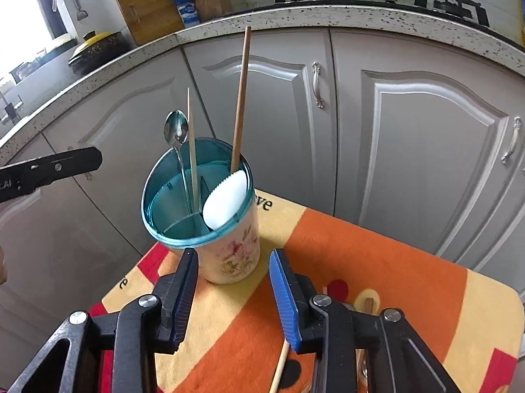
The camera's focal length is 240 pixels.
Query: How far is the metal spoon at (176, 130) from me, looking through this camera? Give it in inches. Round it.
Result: About 10 inches.
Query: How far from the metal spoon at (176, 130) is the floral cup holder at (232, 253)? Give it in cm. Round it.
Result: That's roughly 14 centimeters.
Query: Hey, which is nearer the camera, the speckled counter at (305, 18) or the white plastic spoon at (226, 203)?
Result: The white plastic spoon is in front.
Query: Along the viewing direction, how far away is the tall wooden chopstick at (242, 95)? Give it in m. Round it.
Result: Roughly 0.21 meters.
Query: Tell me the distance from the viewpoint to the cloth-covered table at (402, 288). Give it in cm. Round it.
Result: Somewhere near 21 centimeters.
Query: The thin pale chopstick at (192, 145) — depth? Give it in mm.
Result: The camera is 259 millimeters from the thin pale chopstick at (192, 145).
